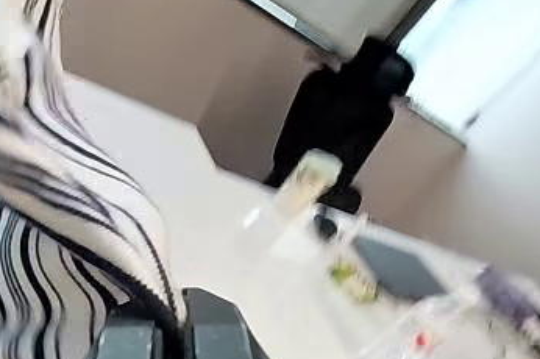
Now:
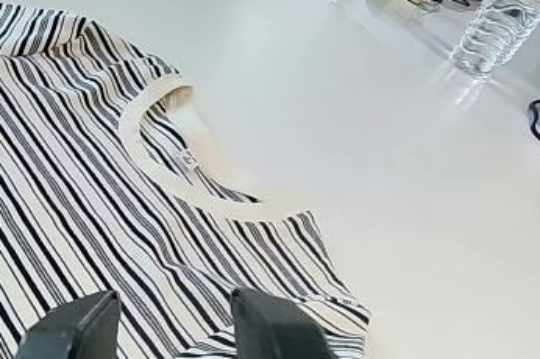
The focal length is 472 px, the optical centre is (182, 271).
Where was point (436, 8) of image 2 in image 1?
[367, 308]
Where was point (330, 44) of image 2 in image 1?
[264, 328]
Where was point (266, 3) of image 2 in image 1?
[230, 282]
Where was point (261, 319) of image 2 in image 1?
on the gripper
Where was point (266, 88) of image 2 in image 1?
out of view
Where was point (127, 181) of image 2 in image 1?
out of view
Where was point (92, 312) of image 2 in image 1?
on the gripper
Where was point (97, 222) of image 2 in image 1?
out of view
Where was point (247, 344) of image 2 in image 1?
on the gripper
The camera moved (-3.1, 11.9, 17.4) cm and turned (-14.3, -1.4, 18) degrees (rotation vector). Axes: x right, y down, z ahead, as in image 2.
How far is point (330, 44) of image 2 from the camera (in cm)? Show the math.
In image 1: (264, 328)
Lens distortion: small
With the camera's turn undone = (264, 328) rotated by (14.3, 1.4, -18) degrees = (272, 181)
Parallax in y = 181 - 44 = 137 px
Pixels from centre = 181 - 271 = -90 px
Depth = (focal length × move down - pixels from centre × move ahead) / parallax = (472 × 11.9 - (-90) × 17.4) / 137 = (5616.8 - (-1566)) / 137 = 7182.8 / 137 = 52.4 cm
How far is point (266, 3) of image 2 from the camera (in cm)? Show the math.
In image 1: (230, 282)
Lens distortion: small
With the camera's turn undone = (230, 282) rotated by (14.3, 1.4, -18) degrees = (225, 146)
Parallax in y = 146 - 3 = 143 px
Pixels from centre = 146 - 271 = -125 px
Depth = (focal length × move down - pixels from centre × move ahead) / parallax = (472 × 11.9 - (-125) × 17.4) / 143 = (5616.8 - (-2175)) / 143 = 7791.8 / 143 = 54.5 cm
